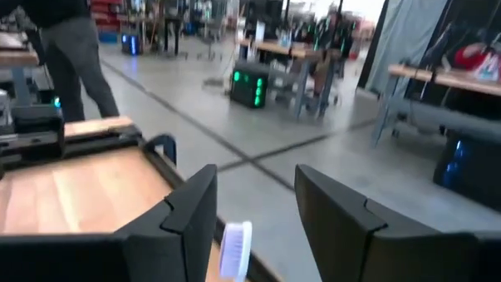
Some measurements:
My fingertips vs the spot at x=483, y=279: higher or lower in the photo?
Higher.
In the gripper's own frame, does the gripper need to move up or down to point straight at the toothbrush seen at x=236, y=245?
Down.
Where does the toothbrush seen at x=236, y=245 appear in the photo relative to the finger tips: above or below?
Below.
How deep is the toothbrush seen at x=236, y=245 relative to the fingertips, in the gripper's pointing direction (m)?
0.024 m forward.
